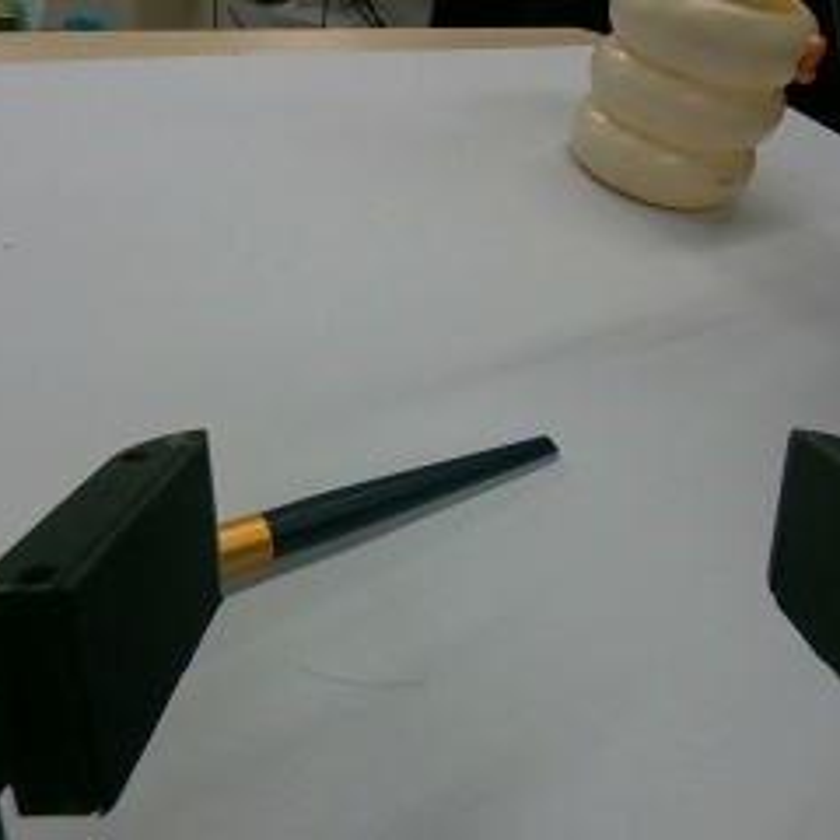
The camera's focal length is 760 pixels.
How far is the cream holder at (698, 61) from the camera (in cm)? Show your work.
Actual size ≈ 9.6 cm
Edge pixels: (597, 52), (776, 124)
Size in pixels = √((776 − 597)² + (124 − 52)²) = 193 px
Distance from the camera = focal length × actual size ÷ size in pixels = 760 × 9.6 ÷ 193 = 37.8 cm
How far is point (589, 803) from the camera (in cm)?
17.5
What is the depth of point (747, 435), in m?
0.285
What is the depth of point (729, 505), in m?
0.255
